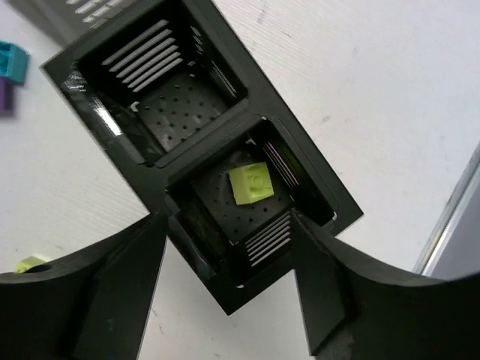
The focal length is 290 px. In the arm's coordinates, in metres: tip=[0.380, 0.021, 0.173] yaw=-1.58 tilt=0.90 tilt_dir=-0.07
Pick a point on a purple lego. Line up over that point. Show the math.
Purple lego: at (5, 85)
Where the gripper would land: (224, 203)
Offset right in the image ≈ -0.211 m
Offset up in the image ≈ 0.113 m
Image right, in the arm's axes = (cos(yaw), sin(yaw)) = (cos(-1.58), sin(-1.58)) = (-0.009, -1.000)
Image up, in the arm's axes = (-sin(yaw), cos(yaw)) = (1.000, -0.009)
Move = offset right × image right + offset up × image up = -0.211 × (-0.009, -1.000) + 0.113 × (1.000, -0.009) = (0.115, 0.210) m
New position = tip + move = (0.380, 0.021) + (0.115, 0.210) = (0.495, 0.231) m
Length of the move = √(0.115² + 0.210²) = 0.239 m
Lined up before moving (within 0.02 m)? 0.239 ≥ 0.02, so no
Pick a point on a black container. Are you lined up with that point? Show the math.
Black container: at (163, 84)
Where the gripper would land: (224, 203)
Offset right in the image ≈ -0.057 m
Offset up in the image ≈ 0.112 m
Image right, in the arm's axes = (cos(yaw), sin(yaw)) = (cos(-1.58), sin(-1.58)) = (-0.009, -1.000)
Image up, in the arm's axes = (-sin(yaw), cos(yaw)) = (1.000, -0.009)
Move = offset right × image right + offset up × image up = -0.057 × (-0.009, -1.000) + 0.112 × (1.000, -0.009) = (0.113, 0.056) m
New position = tip + move = (0.380, 0.021) + (0.113, 0.056) = (0.493, 0.077) m
Length of the move = √(0.113² + 0.056²) = 0.126 m
Lined up (within 0.02 m)? 0.126 ≥ 0.02, so no
